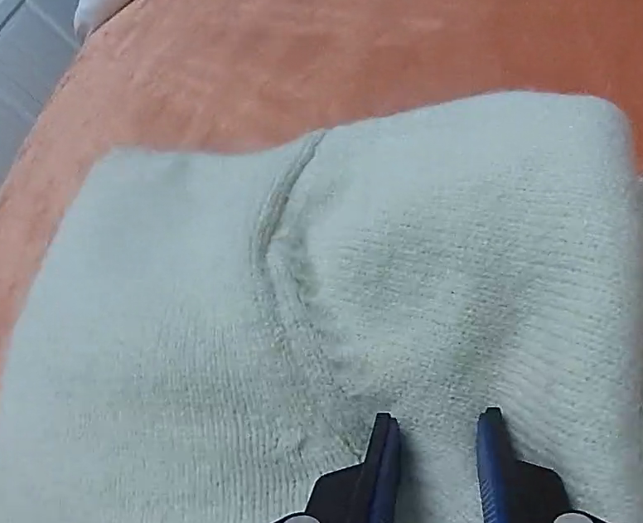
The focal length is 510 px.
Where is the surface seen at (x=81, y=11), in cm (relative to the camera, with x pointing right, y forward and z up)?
(-57.8, 98.3, 56.4)

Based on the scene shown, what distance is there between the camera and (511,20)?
9.37 inches

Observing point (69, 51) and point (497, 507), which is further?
point (69, 51)

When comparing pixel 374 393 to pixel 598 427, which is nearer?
pixel 598 427

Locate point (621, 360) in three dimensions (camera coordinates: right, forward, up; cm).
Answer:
(6.5, 9.7, -2.1)

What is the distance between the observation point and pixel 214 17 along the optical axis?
1.677 ft

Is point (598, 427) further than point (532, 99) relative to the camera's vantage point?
No

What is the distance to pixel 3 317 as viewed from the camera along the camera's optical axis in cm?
45.3

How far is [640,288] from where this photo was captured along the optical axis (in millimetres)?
105

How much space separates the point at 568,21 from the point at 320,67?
15.4 centimetres

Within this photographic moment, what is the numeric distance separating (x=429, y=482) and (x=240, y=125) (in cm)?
27.2

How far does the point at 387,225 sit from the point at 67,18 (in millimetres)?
2152

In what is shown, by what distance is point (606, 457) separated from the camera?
0.296 ft

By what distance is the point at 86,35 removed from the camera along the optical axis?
101.5 centimetres

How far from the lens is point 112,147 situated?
0.474 m

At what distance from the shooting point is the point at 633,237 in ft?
0.356

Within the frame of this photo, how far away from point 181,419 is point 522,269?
110mm
